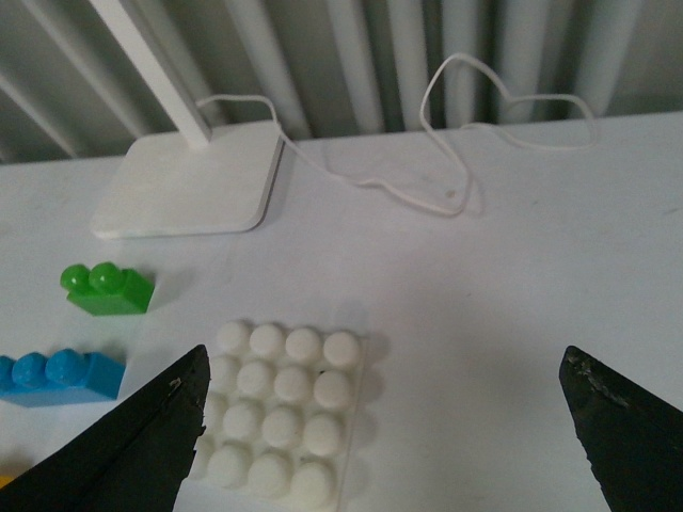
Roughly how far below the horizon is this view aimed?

53 deg.

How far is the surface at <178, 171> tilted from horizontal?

1 deg.

